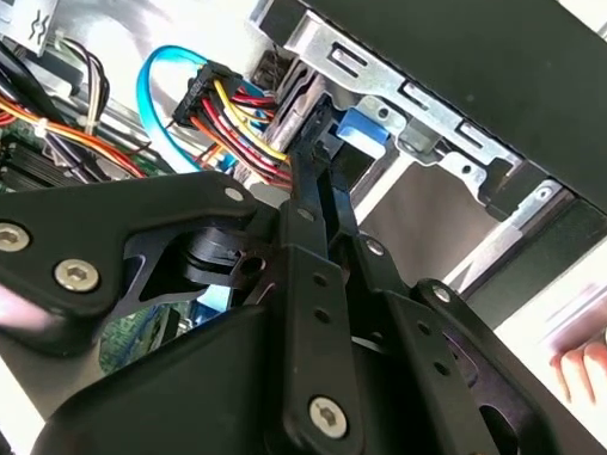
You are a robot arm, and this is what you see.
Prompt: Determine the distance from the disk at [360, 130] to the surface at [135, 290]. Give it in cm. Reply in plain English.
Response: Looks like 8.9 centimeters.

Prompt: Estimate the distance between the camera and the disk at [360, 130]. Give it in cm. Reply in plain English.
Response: Close to 15.3 centimeters.

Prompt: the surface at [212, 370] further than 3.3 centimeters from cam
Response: Yes

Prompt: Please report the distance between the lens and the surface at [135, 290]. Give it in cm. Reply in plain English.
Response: It's roughly 9.9 centimeters from the lens.

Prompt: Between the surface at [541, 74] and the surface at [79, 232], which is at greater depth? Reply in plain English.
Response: The surface at [541, 74], it's more distant.

